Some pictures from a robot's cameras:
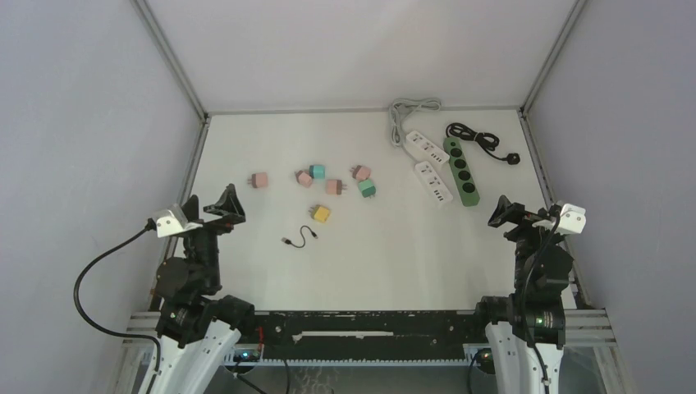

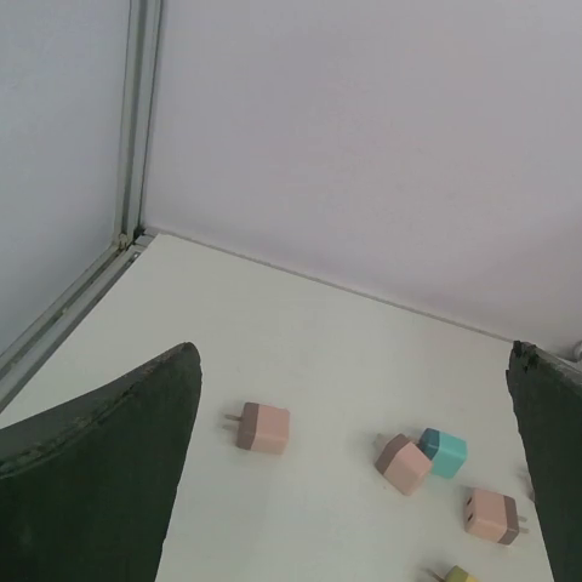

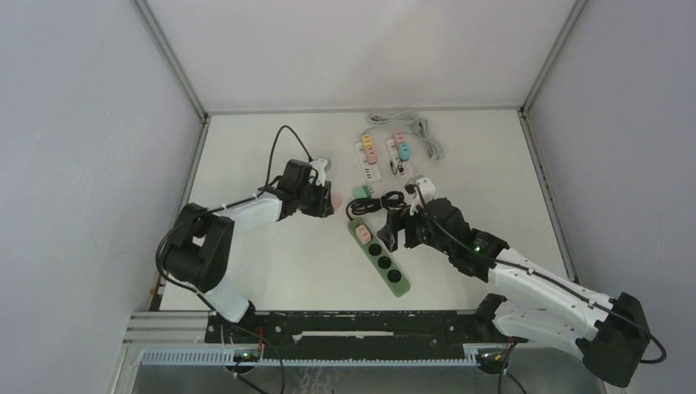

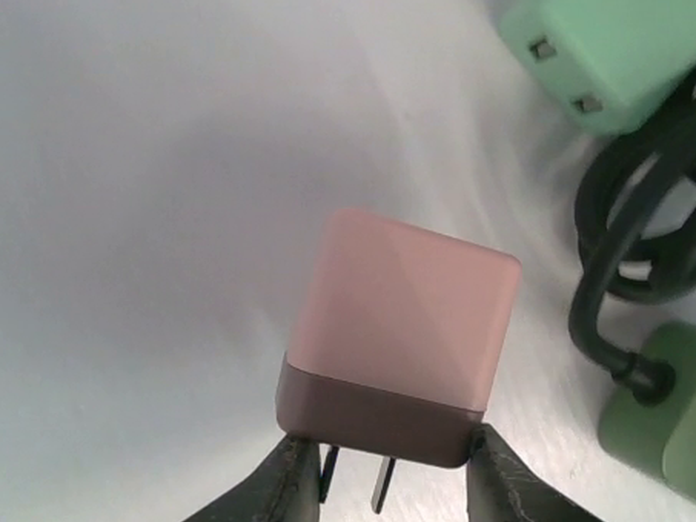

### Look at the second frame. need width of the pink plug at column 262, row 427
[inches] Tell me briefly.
roughly 2.0 in

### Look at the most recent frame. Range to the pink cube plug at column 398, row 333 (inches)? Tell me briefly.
Roughly 4.9 in from the viewpoint.

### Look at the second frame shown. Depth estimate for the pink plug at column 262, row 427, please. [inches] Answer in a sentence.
That's 19.3 in.

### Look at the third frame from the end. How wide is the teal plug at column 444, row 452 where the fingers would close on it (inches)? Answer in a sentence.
My estimate is 1.9 in.

